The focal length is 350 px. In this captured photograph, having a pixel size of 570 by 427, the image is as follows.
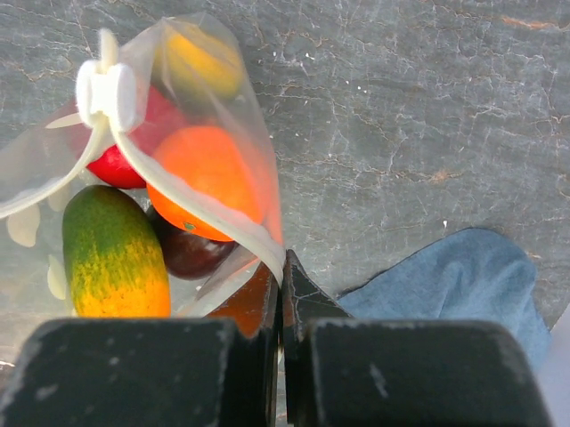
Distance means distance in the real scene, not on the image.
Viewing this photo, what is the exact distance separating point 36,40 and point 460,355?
1.262 feet

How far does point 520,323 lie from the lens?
0.426 meters

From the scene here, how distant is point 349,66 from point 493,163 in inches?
7.94

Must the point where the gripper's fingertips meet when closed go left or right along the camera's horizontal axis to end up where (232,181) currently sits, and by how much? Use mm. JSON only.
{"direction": "left", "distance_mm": 29}

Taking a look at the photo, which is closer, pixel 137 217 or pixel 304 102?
pixel 137 217

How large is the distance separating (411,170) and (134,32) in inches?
11.93

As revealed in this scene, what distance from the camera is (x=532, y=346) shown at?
448 millimetres

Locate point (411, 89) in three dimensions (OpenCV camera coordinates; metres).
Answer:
(0.131, -0.129, 0.356)

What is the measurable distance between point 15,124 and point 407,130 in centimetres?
37.6

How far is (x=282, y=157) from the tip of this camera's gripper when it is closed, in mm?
217

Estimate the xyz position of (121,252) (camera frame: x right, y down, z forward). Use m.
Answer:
(-0.097, 0.022, 0.205)

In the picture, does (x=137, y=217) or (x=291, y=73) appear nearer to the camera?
(x=137, y=217)

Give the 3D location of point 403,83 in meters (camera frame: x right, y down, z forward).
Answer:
(0.121, -0.134, 0.353)

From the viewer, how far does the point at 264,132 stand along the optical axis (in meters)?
0.343

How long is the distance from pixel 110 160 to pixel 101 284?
7.3 centimetres

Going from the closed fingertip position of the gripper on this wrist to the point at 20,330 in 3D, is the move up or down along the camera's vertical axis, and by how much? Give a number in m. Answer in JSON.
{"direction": "down", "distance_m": 0.104}

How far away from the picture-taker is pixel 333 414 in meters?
0.029

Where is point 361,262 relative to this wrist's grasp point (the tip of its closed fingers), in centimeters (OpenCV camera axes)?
(8.9, 3.9, 24.9)

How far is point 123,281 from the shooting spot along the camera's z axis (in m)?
0.200

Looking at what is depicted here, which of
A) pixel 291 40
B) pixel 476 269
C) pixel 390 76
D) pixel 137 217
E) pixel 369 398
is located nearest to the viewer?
pixel 369 398

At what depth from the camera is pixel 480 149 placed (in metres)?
0.385

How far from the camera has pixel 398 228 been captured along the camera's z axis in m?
0.395

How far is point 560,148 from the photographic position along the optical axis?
1.313 feet

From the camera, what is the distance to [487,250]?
401 millimetres

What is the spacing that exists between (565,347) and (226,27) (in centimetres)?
59.3

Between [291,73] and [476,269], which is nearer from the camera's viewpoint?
[291,73]

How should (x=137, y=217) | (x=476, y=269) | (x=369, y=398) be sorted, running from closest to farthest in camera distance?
(x=369, y=398)
(x=137, y=217)
(x=476, y=269)
